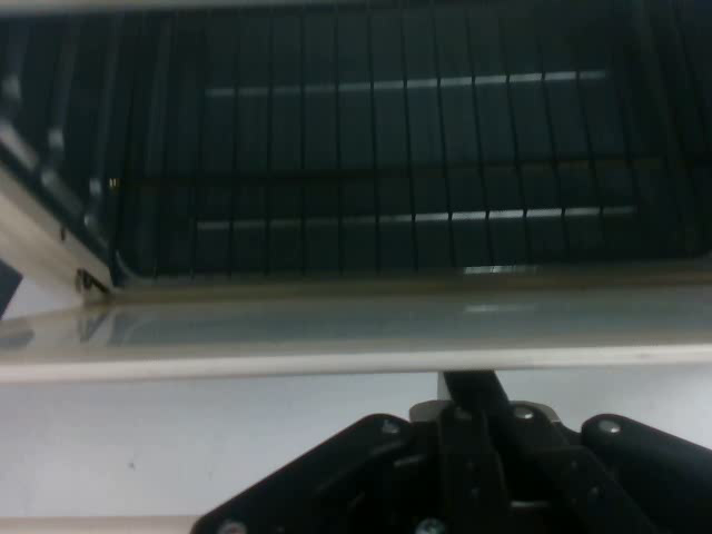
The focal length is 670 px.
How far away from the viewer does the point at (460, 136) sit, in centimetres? 47 cm.
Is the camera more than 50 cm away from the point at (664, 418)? No.
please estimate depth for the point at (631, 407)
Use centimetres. 41 cm.
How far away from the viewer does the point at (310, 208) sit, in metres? 0.46 m.
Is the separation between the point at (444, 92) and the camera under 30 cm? No.
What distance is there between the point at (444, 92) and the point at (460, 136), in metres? 0.04 m.
